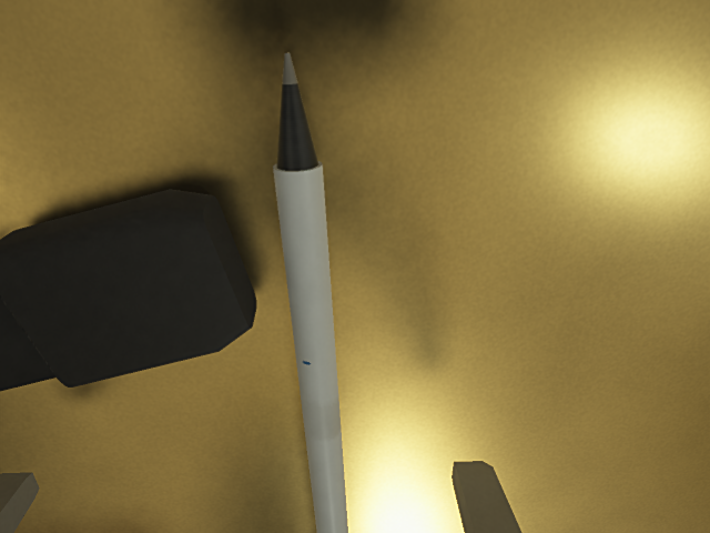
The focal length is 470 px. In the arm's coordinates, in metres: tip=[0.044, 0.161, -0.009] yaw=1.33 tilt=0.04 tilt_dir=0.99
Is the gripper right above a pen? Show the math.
Pen: pixel (311, 302)
Where the gripper would land: (255, 419)
Offset right in the image: about 0.013 m
Offset up in the image: about 0.032 m
Image right, in the arm's axes = (cos(yaw), sin(yaw)) = (cos(1.33), sin(1.33)) = (0.238, 0.971)
Image up, in the arm's axes = (-sin(yaw), cos(yaw)) = (-0.971, 0.238)
Move = offset right * image right + offset up * image up = 0.013 * (0.238, 0.971) + 0.032 * (-0.971, 0.238) = (-0.028, 0.020) m
Target = tip + move = (0.044, 0.161) + (-0.028, 0.020) = (0.016, 0.181) m
Distance to move = sqrt((-0.028)^2 + 0.020^2) = 0.034 m
Lined up (within 0.02 m)? 0.034 >= 0.02, so no
